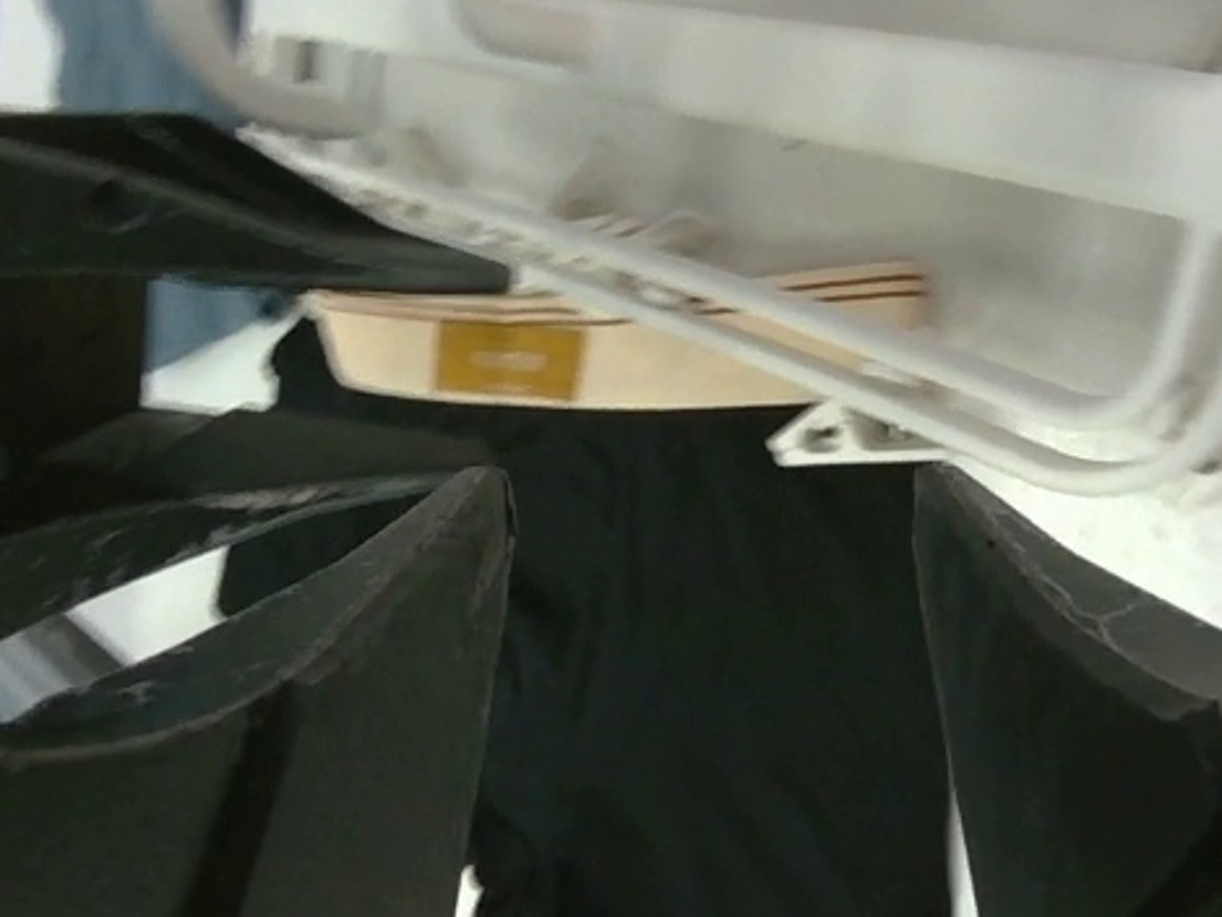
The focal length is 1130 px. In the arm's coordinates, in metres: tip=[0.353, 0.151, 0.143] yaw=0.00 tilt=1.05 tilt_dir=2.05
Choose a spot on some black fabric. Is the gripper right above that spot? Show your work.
Black fabric: pixel (712, 782)
Going straight down, the gripper lands at: (1035, 437)
Error right in the picture ≈ -0.109 m
Error up in the picture ≈ -0.106 m
Picture right, in the arm's axes = (cos(yaw), sin(yaw)) = (cos(0.00), sin(0.00)) = (1.000, 0.000)
Picture up, in the arm's axes = (-sin(yaw), cos(yaw)) = (0.000, 1.000)
Move = error right × picture right + error up × picture up = -0.109 × (1.000, 0.000) + (-0.106) × (0.000, 1.000) = (-0.109, -0.106) m
Target = tip + move = (0.353, 0.151) + (-0.109, -0.106) = (0.244, 0.045) m
Length of the move = √((-0.109)² + (-0.106)²) = 0.152 m
Lined up (within 0.02 m)? 0.152 ≥ 0.02, so no
